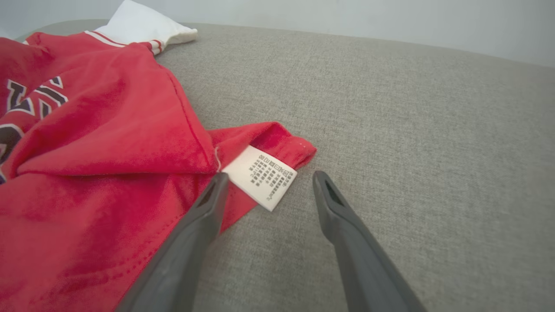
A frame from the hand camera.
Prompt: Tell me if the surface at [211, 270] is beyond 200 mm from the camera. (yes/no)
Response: No.

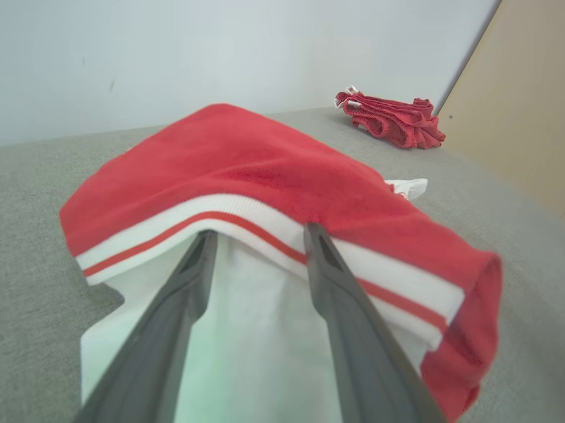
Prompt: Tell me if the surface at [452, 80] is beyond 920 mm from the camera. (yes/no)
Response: Yes.

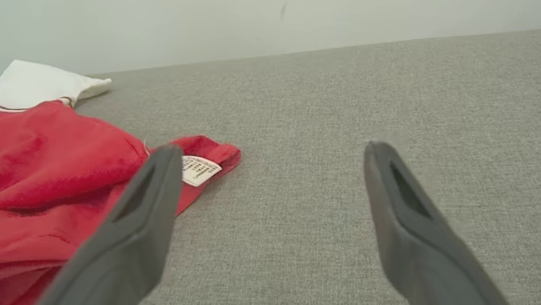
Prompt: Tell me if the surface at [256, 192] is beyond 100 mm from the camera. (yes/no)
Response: Yes.

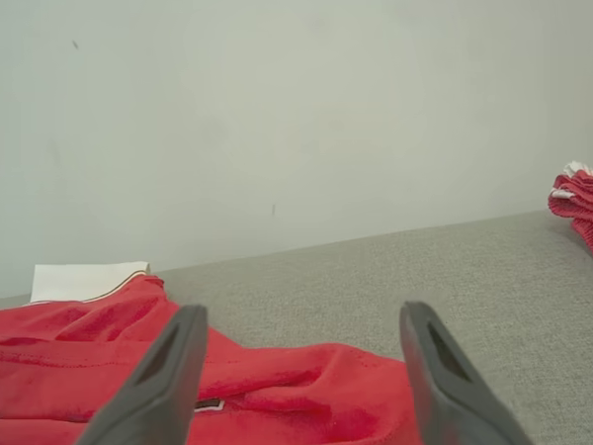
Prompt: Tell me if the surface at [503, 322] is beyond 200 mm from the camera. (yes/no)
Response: Yes.

